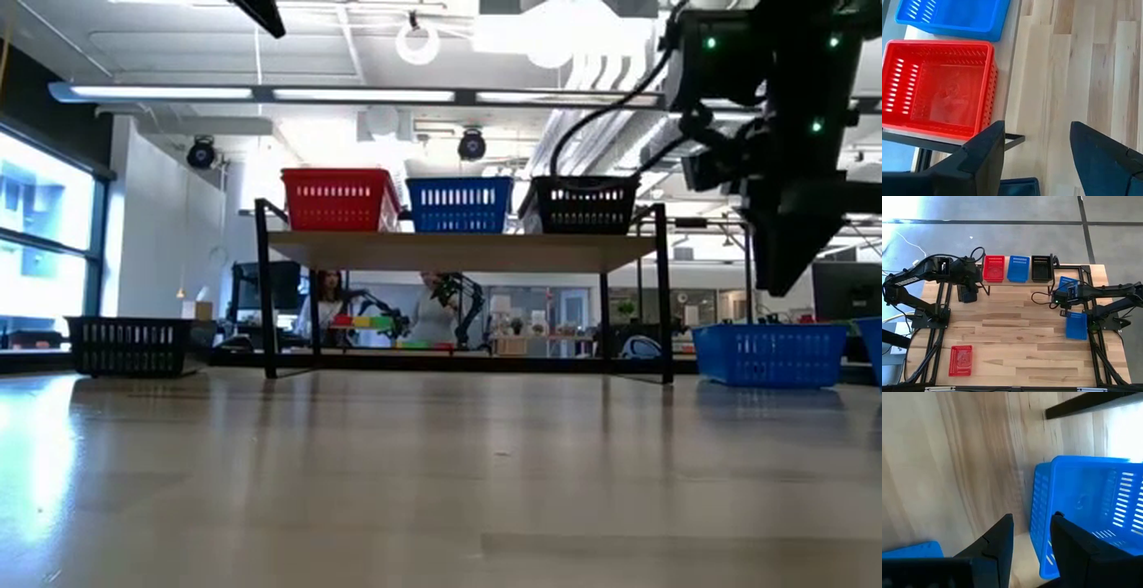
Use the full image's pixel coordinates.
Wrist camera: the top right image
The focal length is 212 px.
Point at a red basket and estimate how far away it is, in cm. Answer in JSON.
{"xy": [933, 89], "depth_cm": 31.9}
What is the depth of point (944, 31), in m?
0.301
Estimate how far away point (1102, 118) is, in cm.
39.8
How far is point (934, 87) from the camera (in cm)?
32.0
